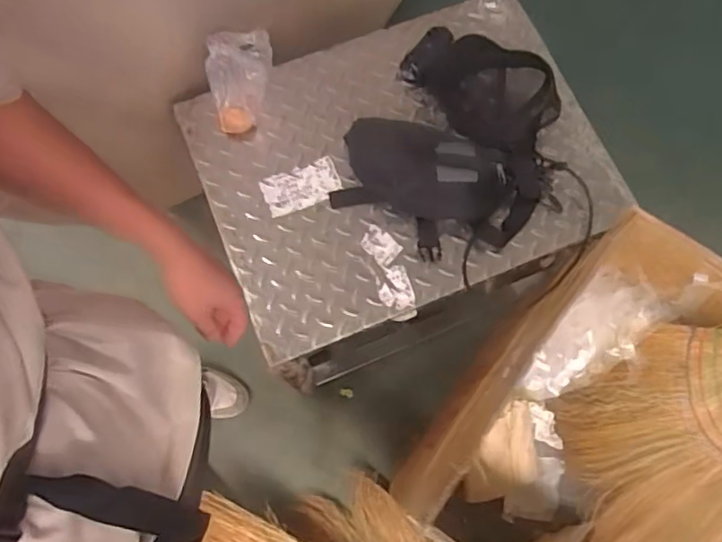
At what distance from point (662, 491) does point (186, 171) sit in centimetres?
90.7

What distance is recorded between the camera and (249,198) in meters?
0.950

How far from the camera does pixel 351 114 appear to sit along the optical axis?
3.203 feet

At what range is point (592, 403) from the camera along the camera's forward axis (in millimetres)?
939

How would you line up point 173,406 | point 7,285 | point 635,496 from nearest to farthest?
1. point 7,285
2. point 173,406
3. point 635,496

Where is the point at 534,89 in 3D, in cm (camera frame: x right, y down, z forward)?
(29.0, -30.5, 98.3)

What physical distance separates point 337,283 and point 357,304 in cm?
4.6

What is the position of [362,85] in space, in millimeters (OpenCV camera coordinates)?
(3, -309, 980)

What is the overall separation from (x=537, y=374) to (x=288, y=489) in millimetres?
602

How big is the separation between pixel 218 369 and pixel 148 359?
0.806 meters

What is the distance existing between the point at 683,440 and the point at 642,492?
0.093 meters

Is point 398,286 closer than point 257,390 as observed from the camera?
Yes

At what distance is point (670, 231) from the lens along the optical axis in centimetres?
82.1

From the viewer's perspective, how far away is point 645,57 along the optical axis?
141.9 cm

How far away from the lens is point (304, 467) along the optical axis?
1.279 metres

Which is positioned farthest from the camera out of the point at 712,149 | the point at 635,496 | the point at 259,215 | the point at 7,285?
the point at 712,149

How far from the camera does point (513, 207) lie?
94.9 cm

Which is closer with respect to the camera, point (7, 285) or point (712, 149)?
point (7, 285)

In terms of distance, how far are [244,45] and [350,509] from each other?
91.4 cm

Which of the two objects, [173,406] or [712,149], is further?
[712,149]

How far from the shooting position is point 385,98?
3.245 ft

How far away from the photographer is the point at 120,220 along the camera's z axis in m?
0.498

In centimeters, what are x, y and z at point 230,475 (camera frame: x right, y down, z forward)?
(-28.1, 43.7, 126.1)
